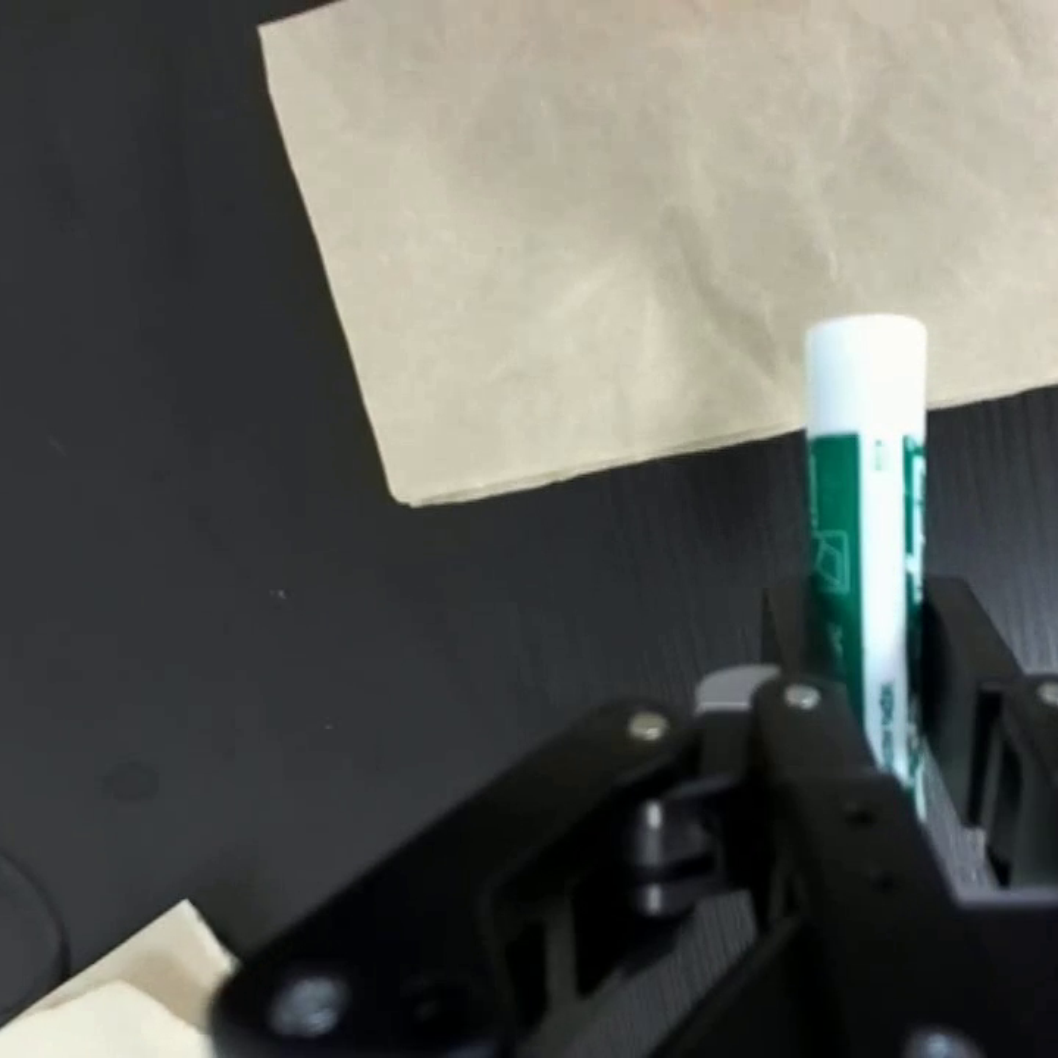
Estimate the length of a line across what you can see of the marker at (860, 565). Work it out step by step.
Physical size: about 1.6 cm
Opposite edges: (811, 565), (922, 565)
Size in pixels = 922 - 811 = 111 px
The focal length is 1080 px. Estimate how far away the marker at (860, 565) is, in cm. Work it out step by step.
Depth = focal length * physical size / size in pixels = 1080 * 1.6 / 111 = 15.6 cm
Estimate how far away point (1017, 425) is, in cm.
21.6
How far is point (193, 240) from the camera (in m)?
0.237
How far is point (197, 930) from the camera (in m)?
0.300
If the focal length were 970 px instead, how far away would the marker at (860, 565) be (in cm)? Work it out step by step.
Depth = focal length * physical size / size in pixels = 970 * 1.6 / 111 = 14.0 cm
